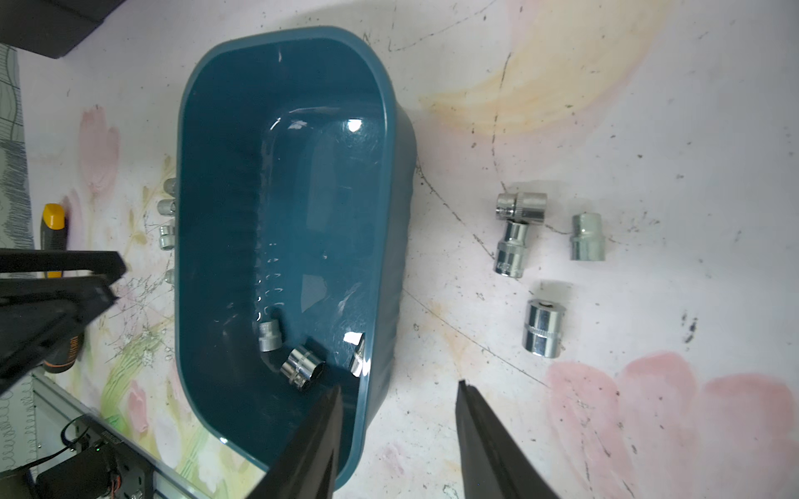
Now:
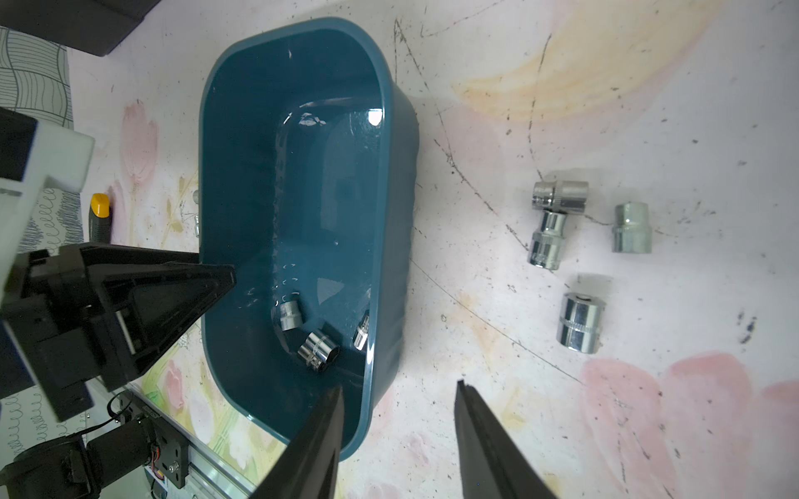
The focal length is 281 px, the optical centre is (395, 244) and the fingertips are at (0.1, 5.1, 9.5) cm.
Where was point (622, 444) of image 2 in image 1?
[585, 443]
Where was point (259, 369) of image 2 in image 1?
[238, 387]
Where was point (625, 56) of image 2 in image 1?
[577, 76]
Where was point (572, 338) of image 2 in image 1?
[536, 343]
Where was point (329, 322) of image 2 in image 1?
[313, 338]
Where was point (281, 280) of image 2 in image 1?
[264, 290]
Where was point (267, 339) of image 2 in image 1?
[249, 355]
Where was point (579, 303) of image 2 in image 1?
[542, 310]
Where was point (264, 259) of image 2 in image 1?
[246, 270]
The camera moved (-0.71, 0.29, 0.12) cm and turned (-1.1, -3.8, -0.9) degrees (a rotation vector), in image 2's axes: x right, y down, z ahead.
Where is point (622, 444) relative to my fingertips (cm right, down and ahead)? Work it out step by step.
Match in image 1: (585, 443)
Lens distortion: small
Corrected for the turn = (585, 443) rotated by (1.1, 3.8, 0.9) degrees = (607, 448)
Parallax in x = 607 - 622 = -15 px
Pixels from centre = 607 - 395 = 212 px
Depth = (focal length * move right - pixels from centre * move ahead) / parallax = (281 * (-0.71) - 212 * 0.12) / (-15) = (-199.51 - 25.44) / (-15) = -224.95 / (-15) = 15.0 cm
Right of the camera: about 12.2 cm
Down from the camera: about 10.0 cm
From the fingertips = (right, down, depth) - fingertips = (12.2, 10.0, 15.0) - (0.1, 5.1, 9.5) = (12.1, 4.9, 5.5) cm
Between the fingers? no
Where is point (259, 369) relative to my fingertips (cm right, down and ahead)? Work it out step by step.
Match in image 1: (238, 387)
Lens distortion: small
Corrected for the turn = (238, 387) rotated by (1.1, 3.8, 0.9) degrees = (261, 373)
Parallax in y = 373 - 369 = 4 px, too small to triangulate
Depth by eye: about 24.2 cm
Right of the camera: about -11.8 cm
Down from the camera: about 10.1 cm
From the fingertips = (right, down, depth) - fingertips = (-11.8, 10.1, 24.2) - (0.1, 5.1, 9.5) = (-11.9, 5.0, 14.7) cm
Between the fingers? no
